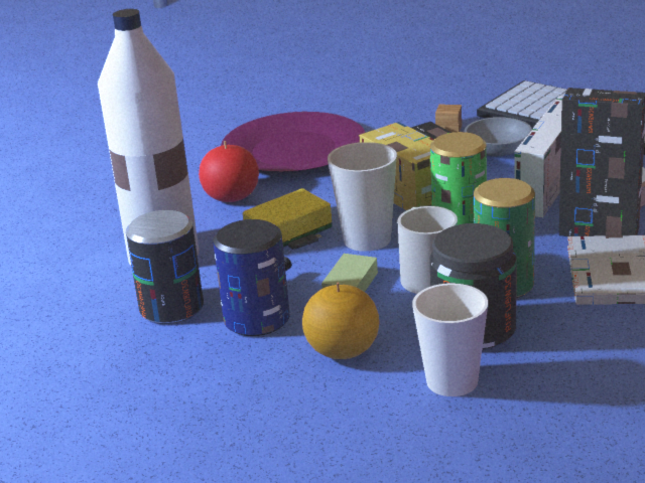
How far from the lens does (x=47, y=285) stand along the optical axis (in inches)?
57.32

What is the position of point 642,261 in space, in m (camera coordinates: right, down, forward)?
(0.362, 0.022, 1.378)

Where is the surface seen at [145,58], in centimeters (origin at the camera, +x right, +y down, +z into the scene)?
(-19.8, -20.5, 135.7)

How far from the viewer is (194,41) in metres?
2.202

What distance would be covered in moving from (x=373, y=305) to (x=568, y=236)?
309 mm

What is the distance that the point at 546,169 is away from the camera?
1.493m

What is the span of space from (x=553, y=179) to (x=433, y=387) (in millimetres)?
433

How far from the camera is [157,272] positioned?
4.337 feet

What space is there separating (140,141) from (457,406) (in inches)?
18.77

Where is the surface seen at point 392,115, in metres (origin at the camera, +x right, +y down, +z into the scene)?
(0.106, -0.191, 1.835)

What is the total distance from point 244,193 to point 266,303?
0.319 metres

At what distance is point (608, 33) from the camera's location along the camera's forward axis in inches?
81.73

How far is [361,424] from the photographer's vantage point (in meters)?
1.173

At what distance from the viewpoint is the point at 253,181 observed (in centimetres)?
159.2

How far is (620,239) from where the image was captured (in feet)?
4.671

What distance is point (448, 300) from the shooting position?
1214mm
